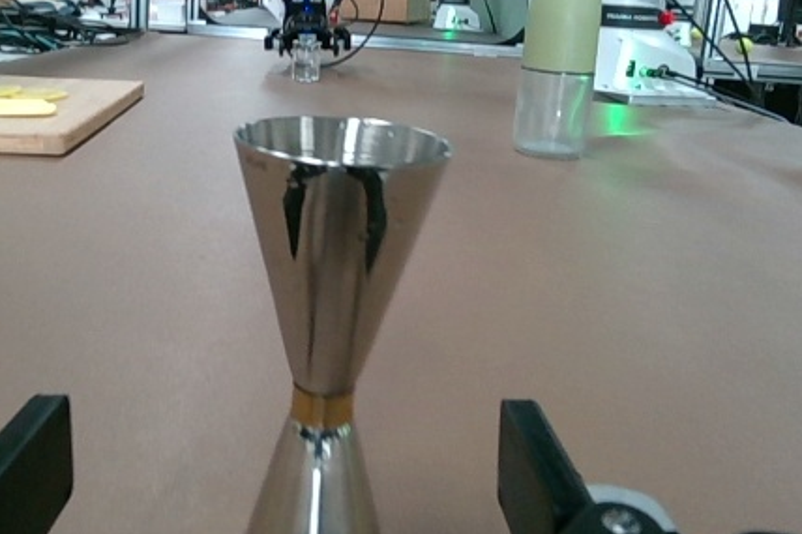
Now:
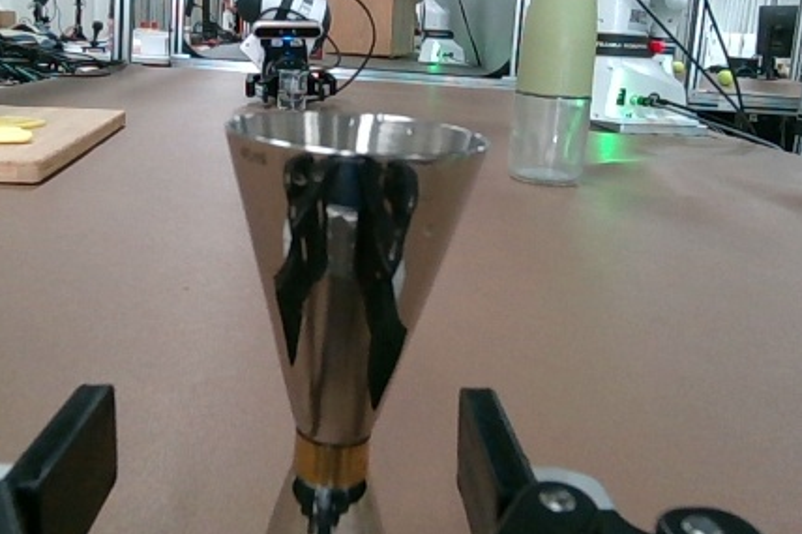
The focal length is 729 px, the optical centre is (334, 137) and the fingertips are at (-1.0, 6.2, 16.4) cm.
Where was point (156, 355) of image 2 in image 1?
[176, 317]
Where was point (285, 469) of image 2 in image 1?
[285, 415]
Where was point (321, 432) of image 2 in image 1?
[313, 384]
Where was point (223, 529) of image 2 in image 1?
[235, 465]
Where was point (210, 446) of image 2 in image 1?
[224, 398]
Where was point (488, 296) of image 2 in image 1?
[484, 266]
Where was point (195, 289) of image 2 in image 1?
[211, 257]
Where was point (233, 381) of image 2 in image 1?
[244, 341]
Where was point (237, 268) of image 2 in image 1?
[248, 238]
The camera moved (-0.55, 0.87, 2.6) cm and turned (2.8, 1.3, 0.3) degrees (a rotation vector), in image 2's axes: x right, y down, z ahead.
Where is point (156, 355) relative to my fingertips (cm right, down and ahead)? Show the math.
Same point in image 1: (176, 317)
Lens distortion: small
With the camera's turn undone = (176, 317) rotated by (-2.8, -1.3, -0.3) degrees = (157, 357)
Parallax in y = 357 - 355 = 2 px, too small to triangulate
Depth ≈ 28.6 cm
Right of the camera = (x - centre x) × depth / focal length = (156 - 334) × 28.6 / 729 = -7.0 cm
Down from the camera = (y - centre y) × depth / focal length = (355 - 137) × 28.6 / 729 = 8.6 cm
From the fingertips = (right, down, depth) - fingertips = (-7.0, 8.6, 28.6) - (-1.0, 6.2, 16.4) = (-6.0, 2.4, 12.2) cm
Would closing now pinch that exact spot? no
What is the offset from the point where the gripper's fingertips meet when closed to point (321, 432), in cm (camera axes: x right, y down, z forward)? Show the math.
Same point in image 1: (313, 384)
Lens distortion: small
With the camera's turn undone = (313, 384) rotated by (-2.8, -1.3, -0.3) degrees = (297, 425)
Parallax in x = 297 - 321 = -24 px
Pixels from centre = 297 - 334 = -37 px
Depth = (focal length × move right - pixels from centre × move ahead) / parallax = (729 × (-0.55) - (-37) × 2.6) / (-24) = (-400.95 - (-96.2)) / (-24) = -304.75 / (-24) = 12.7 cm
Right of the camera = (x - centre x) × depth / focal length = (321 - 334) × 12.7 / 729 = -0.2 cm
Down from the camera = (y - centre y) × depth / focal length = (432 - 137) × 12.7 / 729 = 5.1 cm
From the fingertips = (right, down, depth) - fingertips = (-0.2, 5.1, 12.7) - (-1.0, 6.2, 16.4) = (0.8, -1.1, -3.7) cm
Would closing now pinch that exact spot? maybe
